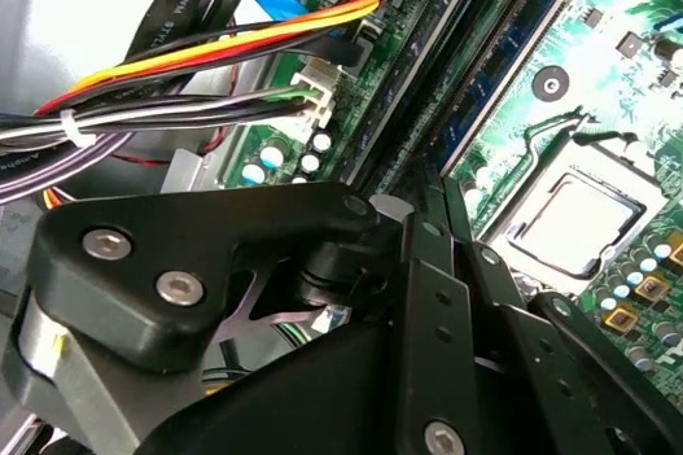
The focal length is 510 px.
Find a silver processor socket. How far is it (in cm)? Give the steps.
Location: (591, 195)
Opposite edges: (523, 271), (636, 142)
Size in pixels = √((636 − 523)² + (271 − 142)²) = 171 px
Real size ≈ 6.2 cm
Distance = focal length × real size ÷ size in pixels = 510 × 6.2 ÷ 171 = 18.5 cm
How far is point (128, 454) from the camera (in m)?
0.06
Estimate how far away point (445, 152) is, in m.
0.17
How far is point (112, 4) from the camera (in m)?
0.17
